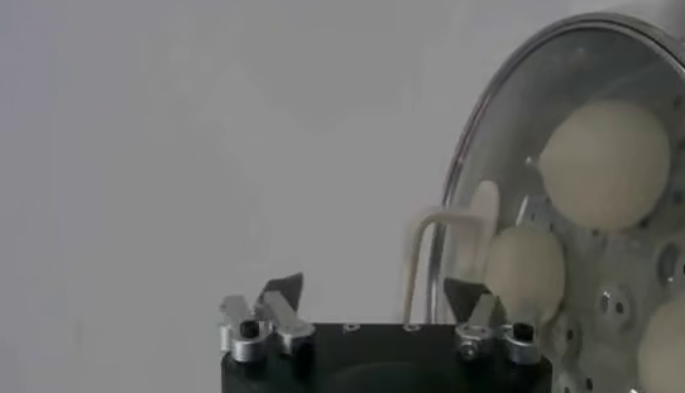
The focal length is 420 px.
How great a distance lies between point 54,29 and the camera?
539mm

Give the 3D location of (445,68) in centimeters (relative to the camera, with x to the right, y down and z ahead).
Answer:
(13.0, -16.1, 51.8)

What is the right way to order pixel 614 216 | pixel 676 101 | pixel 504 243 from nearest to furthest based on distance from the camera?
pixel 676 101 < pixel 614 216 < pixel 504 243

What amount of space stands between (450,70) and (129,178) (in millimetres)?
436

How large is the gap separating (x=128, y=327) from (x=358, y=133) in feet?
1.307

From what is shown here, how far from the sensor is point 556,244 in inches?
13.14

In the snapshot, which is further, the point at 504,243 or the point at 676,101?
the point at 504,243

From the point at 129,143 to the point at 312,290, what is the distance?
1.001 feet

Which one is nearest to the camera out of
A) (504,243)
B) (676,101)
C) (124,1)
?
(676,101)

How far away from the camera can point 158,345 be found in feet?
1.840

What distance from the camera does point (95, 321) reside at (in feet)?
1.840

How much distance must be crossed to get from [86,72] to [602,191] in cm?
59.1

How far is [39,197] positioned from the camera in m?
0.553

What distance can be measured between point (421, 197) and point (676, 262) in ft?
1.021

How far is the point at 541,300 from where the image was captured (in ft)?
1.046

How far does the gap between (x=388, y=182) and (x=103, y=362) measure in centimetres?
45.1

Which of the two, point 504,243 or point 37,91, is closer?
point 504,243

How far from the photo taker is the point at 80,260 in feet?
1.820

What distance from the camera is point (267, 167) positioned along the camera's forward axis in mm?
536

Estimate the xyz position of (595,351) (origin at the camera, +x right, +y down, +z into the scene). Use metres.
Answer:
(0.183, 0.112, 0.296)

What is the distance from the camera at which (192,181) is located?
1.783 feet

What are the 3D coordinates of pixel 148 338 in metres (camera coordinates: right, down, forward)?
(-0.258, 0.188, 0.560)
